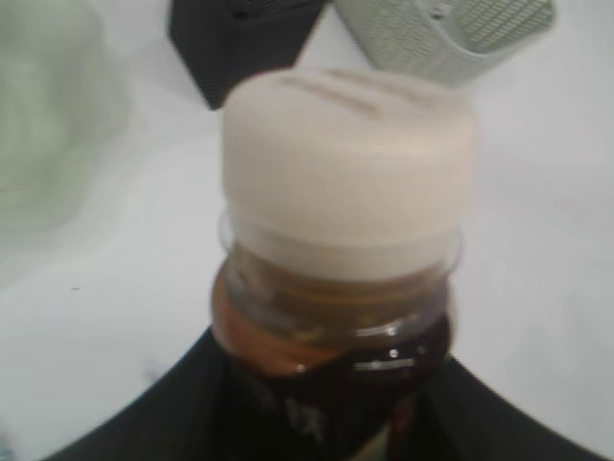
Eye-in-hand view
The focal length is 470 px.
The camera depth at the spot at (566, 390) is 0.411 m.
The spot at (66, 315) is at a depth of 0.293 m.
The camera sees the spot at (121, 244) at a depth of 0.316 m.
When the spot at (549, 305) and the spot at (11, 84) are compared by distance to the camera, the closer is the spot at (11, 84).
Between the spot at (121, 244) and the spot at (511, 286), the distance is 0.328 m.
The range from the camera to the spot at (210, 116) is 0.367 m.
The camera sees the spot at (511, 286) at a depth of 0.424 m.
